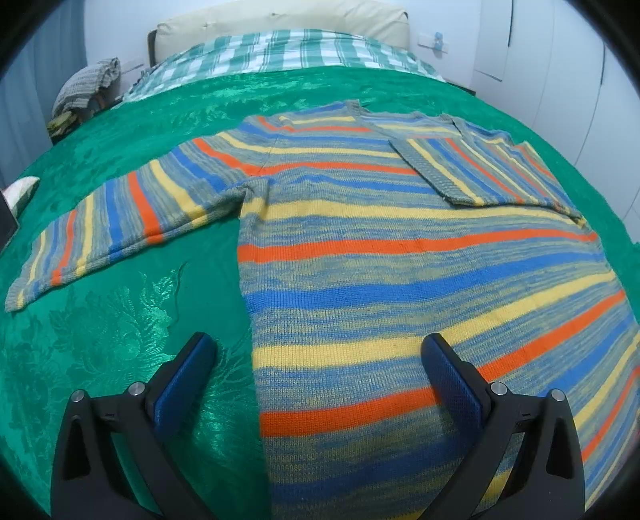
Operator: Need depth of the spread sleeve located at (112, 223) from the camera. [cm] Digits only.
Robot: 13.3
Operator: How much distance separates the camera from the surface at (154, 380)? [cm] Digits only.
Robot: 6.3
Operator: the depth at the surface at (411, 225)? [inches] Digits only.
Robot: 5.2
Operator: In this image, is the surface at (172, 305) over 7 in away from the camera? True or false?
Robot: false
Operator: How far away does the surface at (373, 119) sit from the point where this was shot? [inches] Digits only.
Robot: 9.9
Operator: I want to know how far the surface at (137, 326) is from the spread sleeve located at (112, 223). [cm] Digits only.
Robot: 9.6
